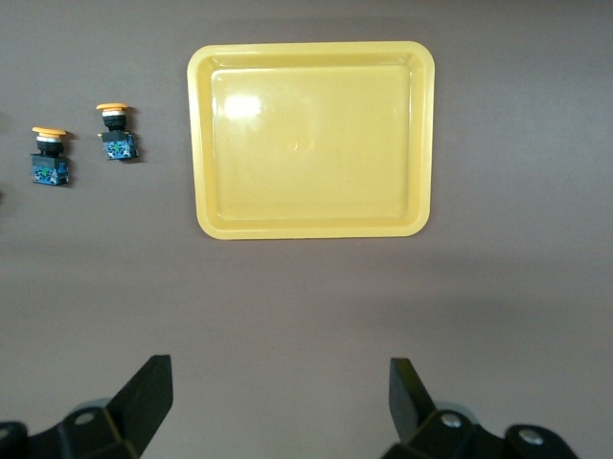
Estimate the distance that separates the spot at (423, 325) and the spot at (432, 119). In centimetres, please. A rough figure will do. 31
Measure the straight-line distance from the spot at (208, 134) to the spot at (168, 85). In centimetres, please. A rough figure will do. 9
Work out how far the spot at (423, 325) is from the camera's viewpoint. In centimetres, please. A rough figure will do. 59
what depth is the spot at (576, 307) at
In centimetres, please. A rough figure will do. 58
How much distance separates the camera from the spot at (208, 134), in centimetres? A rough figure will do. 53
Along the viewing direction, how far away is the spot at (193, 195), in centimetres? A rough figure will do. 56
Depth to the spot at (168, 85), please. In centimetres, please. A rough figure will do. 53
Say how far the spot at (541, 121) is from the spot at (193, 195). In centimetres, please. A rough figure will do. 52
